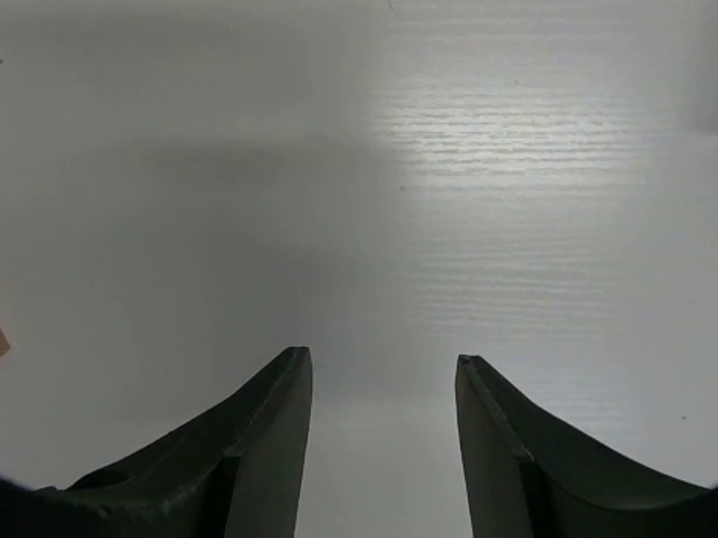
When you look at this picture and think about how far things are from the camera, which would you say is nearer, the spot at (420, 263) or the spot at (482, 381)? The spot at (482, 381).
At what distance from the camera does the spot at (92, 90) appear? 8.4 inches.
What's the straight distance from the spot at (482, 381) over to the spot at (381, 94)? 5.2 inches.
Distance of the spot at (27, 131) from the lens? 8.5 inches.
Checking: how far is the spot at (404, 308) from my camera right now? 9.2 inches.
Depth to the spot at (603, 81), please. 8.5 inches.
